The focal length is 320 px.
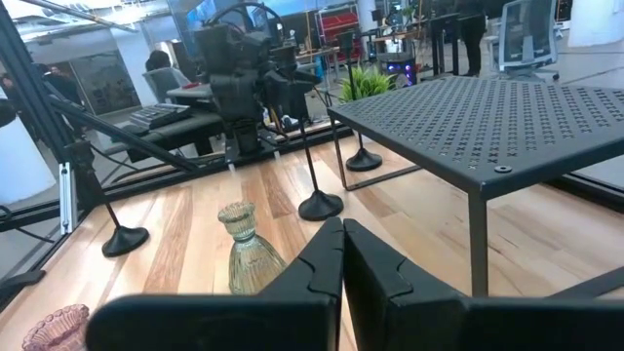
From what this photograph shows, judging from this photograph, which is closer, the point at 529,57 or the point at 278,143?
the point at 278,143

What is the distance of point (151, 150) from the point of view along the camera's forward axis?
677 millimetres

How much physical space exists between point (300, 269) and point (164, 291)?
36.7cm

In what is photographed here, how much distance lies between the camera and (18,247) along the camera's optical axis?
559 millimetres

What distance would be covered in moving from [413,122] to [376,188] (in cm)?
18.5

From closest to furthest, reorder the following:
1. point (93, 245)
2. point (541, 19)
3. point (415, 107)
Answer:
point (415, 107) → point (93, 245) → point (541, 19)

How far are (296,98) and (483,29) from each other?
12.298 ft

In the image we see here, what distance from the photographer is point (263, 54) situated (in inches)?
21.21

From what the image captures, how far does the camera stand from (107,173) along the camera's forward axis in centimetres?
72.9

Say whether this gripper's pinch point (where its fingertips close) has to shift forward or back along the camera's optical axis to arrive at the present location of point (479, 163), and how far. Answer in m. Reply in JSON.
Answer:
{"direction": "forward", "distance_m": 0.108}

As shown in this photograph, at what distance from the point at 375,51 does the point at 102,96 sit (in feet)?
10.65

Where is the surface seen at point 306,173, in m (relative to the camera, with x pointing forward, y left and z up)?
(0.617, 0.011, 0.007)

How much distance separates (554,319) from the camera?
35mm

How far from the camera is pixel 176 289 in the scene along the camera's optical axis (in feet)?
1.21

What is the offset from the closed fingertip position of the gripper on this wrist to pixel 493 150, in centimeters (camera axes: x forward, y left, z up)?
(12.3, -12.3, 3.8)

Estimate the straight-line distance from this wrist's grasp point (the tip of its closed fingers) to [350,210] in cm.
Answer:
35.1

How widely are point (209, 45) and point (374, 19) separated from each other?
3.84 meters

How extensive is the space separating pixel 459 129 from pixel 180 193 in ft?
1.78

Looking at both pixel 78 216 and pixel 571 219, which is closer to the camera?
pixel 571 219

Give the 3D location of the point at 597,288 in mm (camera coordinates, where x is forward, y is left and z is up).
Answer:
(261, -236, -92)

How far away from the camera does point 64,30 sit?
3.24m

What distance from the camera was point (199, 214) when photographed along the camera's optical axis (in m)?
0.54

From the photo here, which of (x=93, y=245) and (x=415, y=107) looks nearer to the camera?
(x=415, y=107)

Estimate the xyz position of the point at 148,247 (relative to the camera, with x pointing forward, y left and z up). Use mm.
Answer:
(472, 245, -106)

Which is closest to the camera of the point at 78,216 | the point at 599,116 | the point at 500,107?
the point at 599,116

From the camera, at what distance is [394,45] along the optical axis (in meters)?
3.89

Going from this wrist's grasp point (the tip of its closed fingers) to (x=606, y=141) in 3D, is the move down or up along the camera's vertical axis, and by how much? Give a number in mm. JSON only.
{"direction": "up", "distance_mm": 41}
